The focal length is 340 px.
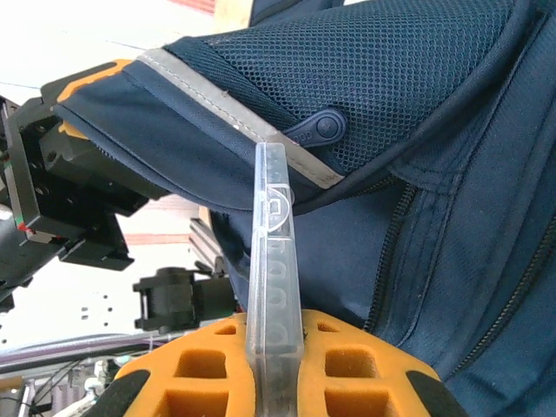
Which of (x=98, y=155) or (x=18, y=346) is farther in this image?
(x=18, y=346)

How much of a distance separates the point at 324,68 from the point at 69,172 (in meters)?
0.121

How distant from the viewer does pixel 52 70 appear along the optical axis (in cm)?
63.2

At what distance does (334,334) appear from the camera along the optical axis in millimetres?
77

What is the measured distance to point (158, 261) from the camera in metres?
0.809

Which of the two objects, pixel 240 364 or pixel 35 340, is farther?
pixel 35 340

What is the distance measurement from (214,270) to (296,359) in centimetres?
59.7

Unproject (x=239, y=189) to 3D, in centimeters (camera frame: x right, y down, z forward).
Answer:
(-1.7, -0.7, 14.1)

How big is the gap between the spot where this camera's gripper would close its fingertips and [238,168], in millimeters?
71

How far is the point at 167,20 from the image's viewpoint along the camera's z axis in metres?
0.702

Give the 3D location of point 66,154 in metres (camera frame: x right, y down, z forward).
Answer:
(-0.093, -0.023, 0.147)

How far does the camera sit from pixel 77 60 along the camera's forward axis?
64.6cm

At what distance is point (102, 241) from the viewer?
0.545ft

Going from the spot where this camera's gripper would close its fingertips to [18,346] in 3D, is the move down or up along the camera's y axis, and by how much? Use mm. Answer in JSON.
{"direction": "down", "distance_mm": 128}

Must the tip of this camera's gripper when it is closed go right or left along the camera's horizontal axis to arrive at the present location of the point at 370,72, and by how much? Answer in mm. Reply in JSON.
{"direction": "right", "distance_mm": 33}

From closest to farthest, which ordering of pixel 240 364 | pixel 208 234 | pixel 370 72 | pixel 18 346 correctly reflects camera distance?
pixel 240 364 < pixel 370 72 < pixel 18 346 < pixel 208 234

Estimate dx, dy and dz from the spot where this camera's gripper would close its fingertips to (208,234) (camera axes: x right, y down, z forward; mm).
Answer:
(-145, 20, 601)

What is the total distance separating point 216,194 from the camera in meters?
0.142

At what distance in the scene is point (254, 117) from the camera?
0.438ft

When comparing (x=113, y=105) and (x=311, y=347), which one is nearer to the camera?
(x=311, y=347)

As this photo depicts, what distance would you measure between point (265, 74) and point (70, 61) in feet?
2.240

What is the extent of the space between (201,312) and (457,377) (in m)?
0.401

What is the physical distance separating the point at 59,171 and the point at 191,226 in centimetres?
67.6

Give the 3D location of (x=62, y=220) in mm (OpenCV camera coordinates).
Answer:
(-96, 6, 149)

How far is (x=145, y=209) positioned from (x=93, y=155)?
661 mm

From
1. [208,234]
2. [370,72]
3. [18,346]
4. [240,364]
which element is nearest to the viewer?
[240,364]

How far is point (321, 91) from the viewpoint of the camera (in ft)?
0.428
